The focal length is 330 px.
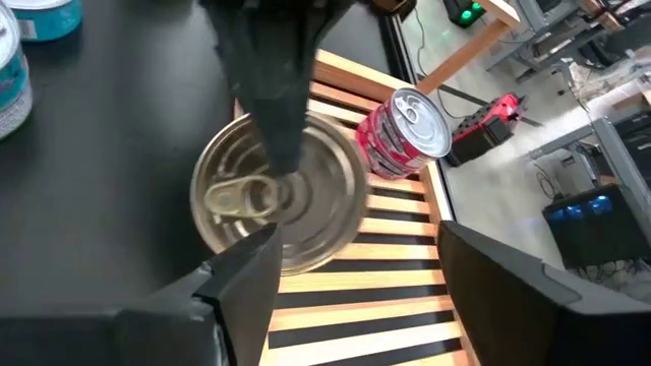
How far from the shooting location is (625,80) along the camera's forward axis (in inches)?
135.54

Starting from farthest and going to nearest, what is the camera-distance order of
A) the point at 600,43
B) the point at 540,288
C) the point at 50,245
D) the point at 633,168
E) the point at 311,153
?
1. the point at 600,43
2. the point at 633,168
3. the point at 50,245
4. the point at 311,153
5. the point at 540,288

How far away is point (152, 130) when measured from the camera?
26.9 cm

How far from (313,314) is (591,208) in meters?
2.738

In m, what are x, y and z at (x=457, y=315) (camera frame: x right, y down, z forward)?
(0.147, 0.142, 0.352)

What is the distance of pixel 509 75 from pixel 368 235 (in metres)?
3.677

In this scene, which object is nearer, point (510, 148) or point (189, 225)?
point (189, 225)

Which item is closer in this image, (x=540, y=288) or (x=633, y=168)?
(x=540, y=288)

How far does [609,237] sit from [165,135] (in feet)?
9.218

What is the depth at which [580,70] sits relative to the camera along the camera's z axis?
362.0 cm

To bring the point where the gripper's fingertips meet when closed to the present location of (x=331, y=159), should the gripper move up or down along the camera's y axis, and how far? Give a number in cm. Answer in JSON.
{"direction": "up", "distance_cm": 3.1}

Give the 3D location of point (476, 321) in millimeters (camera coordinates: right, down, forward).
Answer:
(39, 35, 83)

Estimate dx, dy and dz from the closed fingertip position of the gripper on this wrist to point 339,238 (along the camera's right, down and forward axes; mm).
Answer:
(-1, 11, 64)

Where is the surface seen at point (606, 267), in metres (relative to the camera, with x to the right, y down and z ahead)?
(2.028, 0.603, 2.319)

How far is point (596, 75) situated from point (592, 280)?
244.3 centimetres

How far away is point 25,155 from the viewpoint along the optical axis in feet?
0.709

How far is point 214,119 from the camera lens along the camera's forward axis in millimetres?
304

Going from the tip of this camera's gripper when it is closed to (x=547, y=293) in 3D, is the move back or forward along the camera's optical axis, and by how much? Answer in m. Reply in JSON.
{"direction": "back", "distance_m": 0.049}

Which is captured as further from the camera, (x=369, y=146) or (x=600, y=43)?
(x=600, y=43)

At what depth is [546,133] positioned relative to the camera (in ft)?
10.456

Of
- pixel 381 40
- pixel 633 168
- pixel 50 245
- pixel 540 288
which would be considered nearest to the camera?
pixel 540 288

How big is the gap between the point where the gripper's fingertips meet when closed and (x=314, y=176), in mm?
74

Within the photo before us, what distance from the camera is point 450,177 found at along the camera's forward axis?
6.505ft

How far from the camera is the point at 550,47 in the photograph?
10.183 feet

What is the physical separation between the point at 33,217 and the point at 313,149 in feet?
0.598

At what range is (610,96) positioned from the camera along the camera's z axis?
3.494m

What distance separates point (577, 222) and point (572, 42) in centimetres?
175.6
